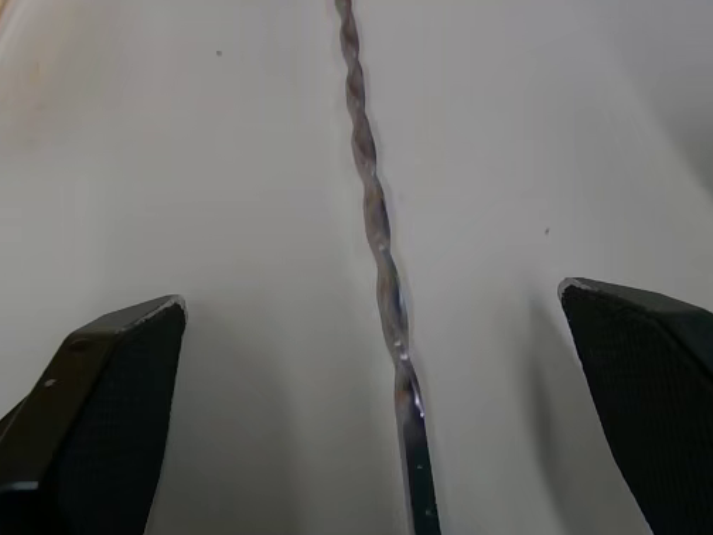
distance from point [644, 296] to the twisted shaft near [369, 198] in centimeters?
6.0 cm.
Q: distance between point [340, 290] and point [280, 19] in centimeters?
9.3 cm.
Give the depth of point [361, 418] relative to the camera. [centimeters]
9.9 cm.
